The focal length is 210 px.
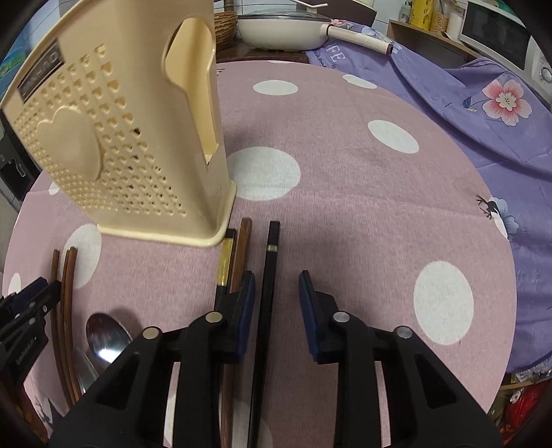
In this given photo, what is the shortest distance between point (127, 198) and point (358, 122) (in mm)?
260

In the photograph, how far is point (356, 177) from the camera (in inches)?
7.07

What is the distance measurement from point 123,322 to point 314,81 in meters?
0.419

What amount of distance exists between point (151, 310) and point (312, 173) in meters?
0.168

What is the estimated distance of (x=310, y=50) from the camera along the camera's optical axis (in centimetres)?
45.7

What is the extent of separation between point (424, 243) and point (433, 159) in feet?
0.452

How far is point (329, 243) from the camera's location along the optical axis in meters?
0.144

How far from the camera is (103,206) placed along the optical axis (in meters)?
0.114

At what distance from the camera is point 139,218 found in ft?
0.403

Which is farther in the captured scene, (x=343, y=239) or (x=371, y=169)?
(x=371, y=169)

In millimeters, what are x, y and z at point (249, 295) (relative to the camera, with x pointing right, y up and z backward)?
(-12, -36, -98)

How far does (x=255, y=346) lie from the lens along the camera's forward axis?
0.108 m

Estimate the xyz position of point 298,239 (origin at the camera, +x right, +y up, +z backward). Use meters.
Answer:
(0.016, -0.012, -0.146)

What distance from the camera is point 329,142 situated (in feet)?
0.679

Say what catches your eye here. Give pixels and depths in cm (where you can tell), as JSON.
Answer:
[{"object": "gold-banded black chopstick", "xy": [226, 261], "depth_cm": 13.2}, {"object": "white pan", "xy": [283, 31]}, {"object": "steel spoon", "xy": [106, 334]}, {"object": "cream utensil holder", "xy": [120, 137], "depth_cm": 6.4}, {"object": "purple floral cloth", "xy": [483, 120]}]

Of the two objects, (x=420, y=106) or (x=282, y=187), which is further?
(x=420, y=106)

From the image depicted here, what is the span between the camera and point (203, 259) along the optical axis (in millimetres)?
138

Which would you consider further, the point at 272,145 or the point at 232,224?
the point at 272,145
